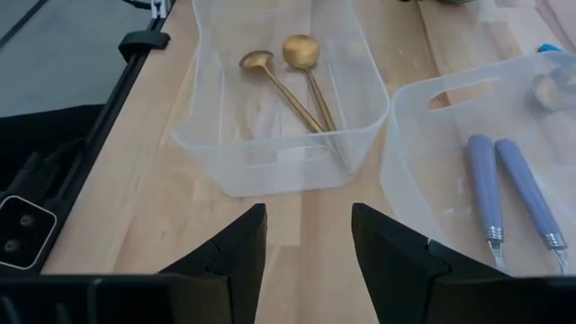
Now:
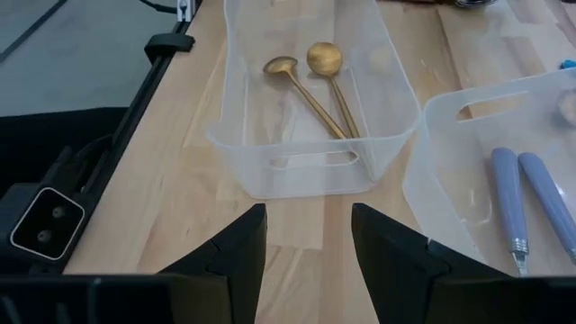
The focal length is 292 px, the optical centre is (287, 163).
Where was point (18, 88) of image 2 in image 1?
[0, 92]
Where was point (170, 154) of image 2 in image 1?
[145, 155]
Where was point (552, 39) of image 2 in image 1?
[529, 23]
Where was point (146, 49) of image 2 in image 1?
[120, 47]
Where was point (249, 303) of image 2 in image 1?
on the gripper
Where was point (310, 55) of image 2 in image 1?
[285, 48]
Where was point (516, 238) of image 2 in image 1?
[491, 227]
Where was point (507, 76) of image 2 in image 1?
[485, 62]
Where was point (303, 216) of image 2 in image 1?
[280, 213]
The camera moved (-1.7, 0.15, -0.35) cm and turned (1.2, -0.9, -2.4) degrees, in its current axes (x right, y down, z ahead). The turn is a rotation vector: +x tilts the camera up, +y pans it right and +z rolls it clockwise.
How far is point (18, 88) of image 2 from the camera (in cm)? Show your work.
Same point in image 1: (0, 92)
Lens distortion: small
With the camera's turn undone = (0, 92) rotated by (-1.2, 0.9, 2.4) degrees = (13, 88)
Disparity in x = 13 - 18 = -5 px, too small to triangulate
Depth ≈ 140.0 cm
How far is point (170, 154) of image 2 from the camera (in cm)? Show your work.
Same point in image 1: (145, 155)
Lens distortion: small
With the camera's turn undone = (145, 155) rotated by (-1.2, 0.9, 2.4) degrees = (151, 155)
Disparity in x = 151 - 170 = -19 px
Pixels from centre = 151 - 287 = -136 px
Depth = (focal length · move right - pixels from centre · move ahead) / disparity = (292 · (-1.7) - (-136) · (-0.35)) / (-19) = (-496.4 - 47.6) / (-19) = -544 / (-19) = 28.6 cm
